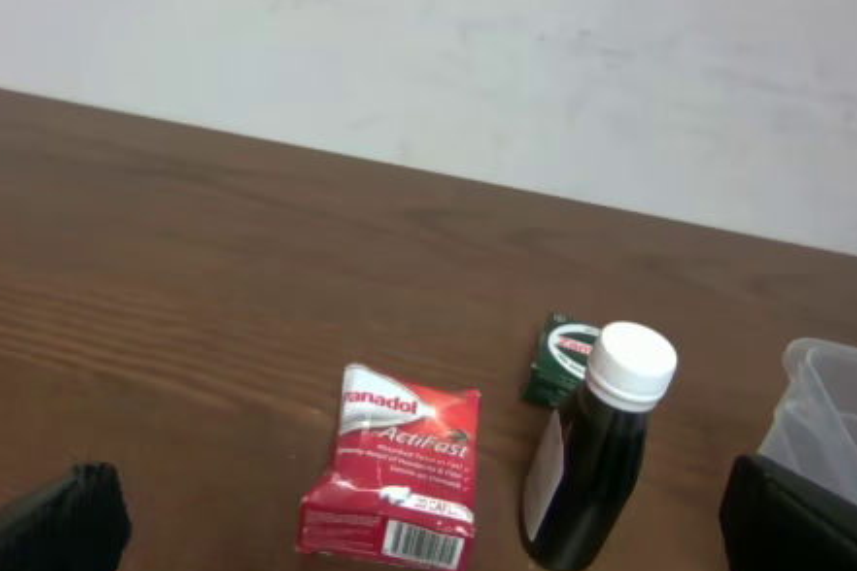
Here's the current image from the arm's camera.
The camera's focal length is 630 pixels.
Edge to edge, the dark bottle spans 4.0 cm.
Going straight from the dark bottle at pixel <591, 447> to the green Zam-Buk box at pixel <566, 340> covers 14.0 cm.
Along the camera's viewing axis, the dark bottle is 23.8 cm out.
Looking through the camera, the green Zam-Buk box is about 37.3 cm away.
